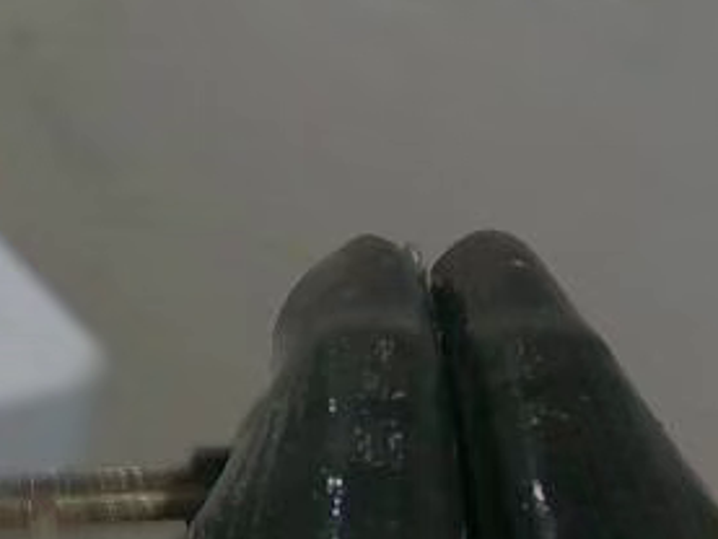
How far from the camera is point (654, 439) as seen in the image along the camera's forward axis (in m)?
0.069

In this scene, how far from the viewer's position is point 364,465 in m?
0.063

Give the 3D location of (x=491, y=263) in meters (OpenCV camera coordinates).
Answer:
(0.011, -0.001, 0.089)

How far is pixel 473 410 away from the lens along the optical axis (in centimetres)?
7.1

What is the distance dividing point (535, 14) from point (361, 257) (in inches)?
16.70

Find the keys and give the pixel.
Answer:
[58,504]

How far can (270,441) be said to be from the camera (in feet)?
0.219

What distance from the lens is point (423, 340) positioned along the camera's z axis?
0.248 feet

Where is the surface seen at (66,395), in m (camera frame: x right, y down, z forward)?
(-0.092, 0.040, 0.330)

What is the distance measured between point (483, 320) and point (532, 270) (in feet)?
0.039

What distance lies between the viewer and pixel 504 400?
7.0 cm

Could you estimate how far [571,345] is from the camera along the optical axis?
7.4 centimetres

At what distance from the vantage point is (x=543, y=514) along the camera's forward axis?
0.063 m
